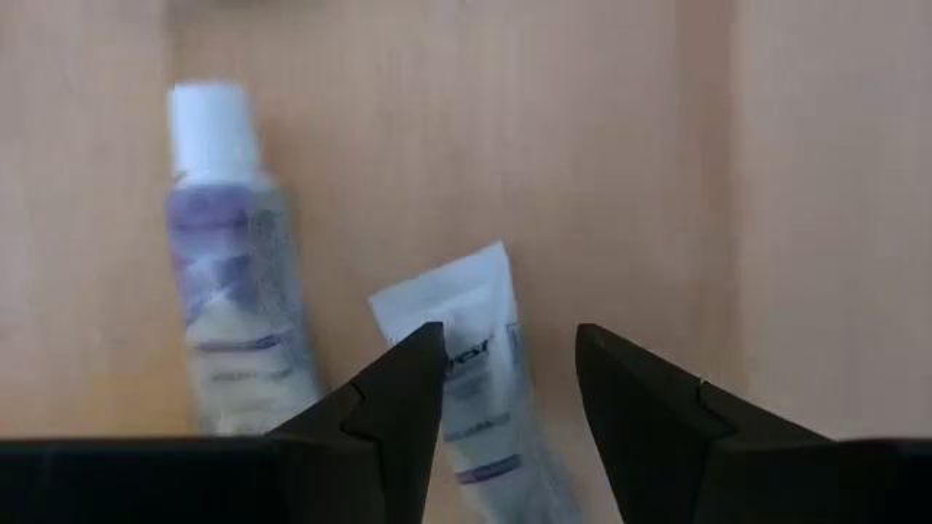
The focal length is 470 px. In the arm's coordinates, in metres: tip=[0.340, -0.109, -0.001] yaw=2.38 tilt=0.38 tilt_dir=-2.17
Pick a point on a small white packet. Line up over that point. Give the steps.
Small white packet: at (460, 296)
Going straight down, the gripper lands at: (513, 347)
Offset right in the picture ≈ -0.013 m
Offset up in the picture ≈ 0.012 m
Picture right, in the arm's axes = (cos(yaw), sin(yaw)) = (cos(2.38), sin(2.38)) = (-0.724, 0.690)
Picture up, in the arm's axes = (-sin(yaw), cos(yaw)) = (-0.690, -0.724)
Move = offset right · picture right + offset up · picture up = -0.013 · (-0.724, 0.690) + 0.012 · (-0.690, -0.724) = (0.001, -0.018) m
Goal = tip + move = (0.340, -0.109) + (0.001, -0.018) = (0.341, -0.127) m
Length of the move = √(0.001² + (-0.018)²) = 0.018 m
Lined up to begin with (within 0.02 m)? 0.018 < 0.02, so yes
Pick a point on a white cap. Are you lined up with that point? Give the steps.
White cap: at (214, 144)
Going straight down, the gripper lands at: (513, 347)
Offset right in the picture ≈ -0.061 m
Offset up in the picture ≈ 0.044 m
Picture right, in the arm's axes = (cos(yaw), sin(yaw)) = (cos(2.38), sin(2.38)) = (-0.724, 0.690)
Picture up, in the arm's axes = (-sin(yaw), cos(yaw)) = (-0.690, -0.724)
Move = offset right · picture right + offset up · picture up = -0.061 · (-0.724, 0.690) + 0.044 · (-0.690, -0.724) = (0.014, -0.074) m
Goal = tip + move = (0.340, -0.109) + (0.014, -0.074) = (0.354, -0.183) m
Length of the move = √(0.014² + (-0.074)²) = 0.075 m
Lined up (within 0.02 m)? 0.075 ≥ 0.02, so no
